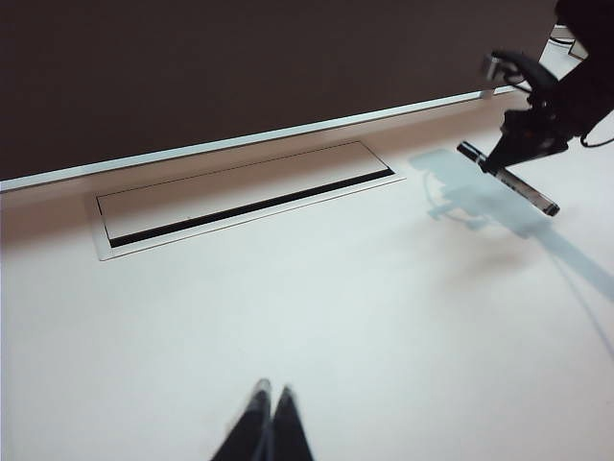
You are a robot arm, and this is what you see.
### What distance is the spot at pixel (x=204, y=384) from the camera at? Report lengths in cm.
Roughly 35.7 cm.

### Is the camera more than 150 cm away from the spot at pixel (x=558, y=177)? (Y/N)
N.

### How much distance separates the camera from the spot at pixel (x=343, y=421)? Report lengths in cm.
Approximately 34.4 cm.

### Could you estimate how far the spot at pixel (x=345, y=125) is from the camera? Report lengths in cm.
69.9 cm.

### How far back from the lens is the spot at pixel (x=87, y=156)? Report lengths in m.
0.513 m, roughly.

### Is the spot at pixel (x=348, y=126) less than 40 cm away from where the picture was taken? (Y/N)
N.

